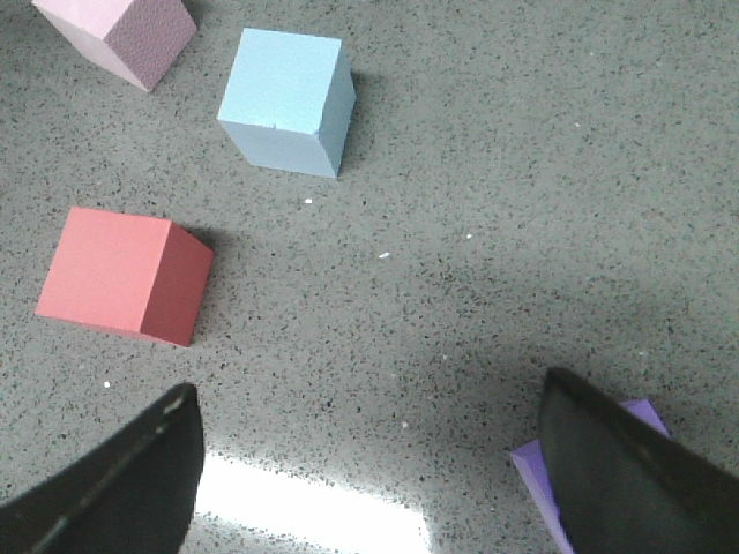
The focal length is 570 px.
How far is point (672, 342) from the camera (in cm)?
31.6
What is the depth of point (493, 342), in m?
0.327
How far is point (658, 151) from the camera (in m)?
0.346
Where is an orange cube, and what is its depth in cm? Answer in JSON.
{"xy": [127, 274], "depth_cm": 30.0}
